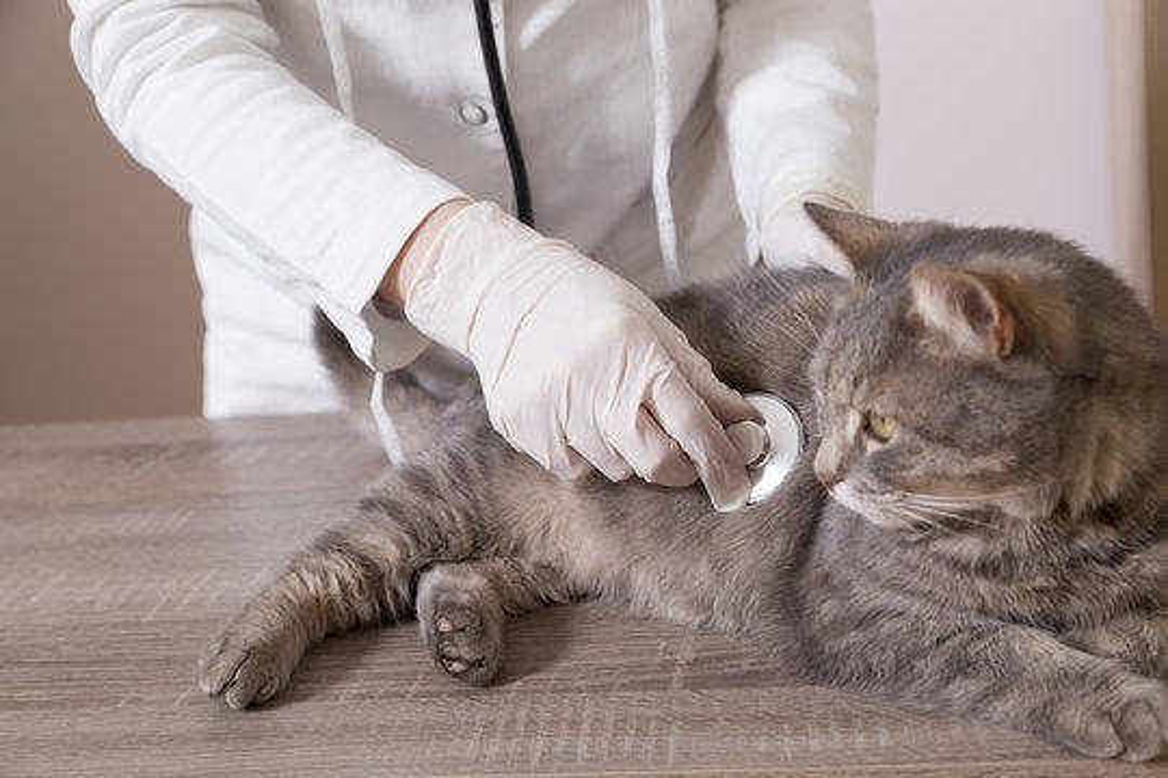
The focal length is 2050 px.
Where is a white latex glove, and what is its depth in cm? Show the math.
Pixel: (574, 359)
Edges: (431, 247), (747, 493)
Apparent size = sqrt((747 - 431)^2 + (493 - 247)^2) = 400 px
True size ≈ 16.5 cm
Distance = focal length * true size / apparent size = 2050 * 16.5 / 400 = 84.6 cm
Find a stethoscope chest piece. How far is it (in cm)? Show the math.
Pixel: (768, 444)
Edges: (762, 500), (773, 396)
Apparent size = sqrt((773 - 762)^2 + (500 - 396)^2) = 105 px
True size ≈ 4.4 cm
Distance = focal length * true size / apparent size = 2050 * 4.4 / 105 = 85.9 cm
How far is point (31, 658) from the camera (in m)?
0.834
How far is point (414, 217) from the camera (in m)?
0.861
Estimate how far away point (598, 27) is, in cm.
102.2
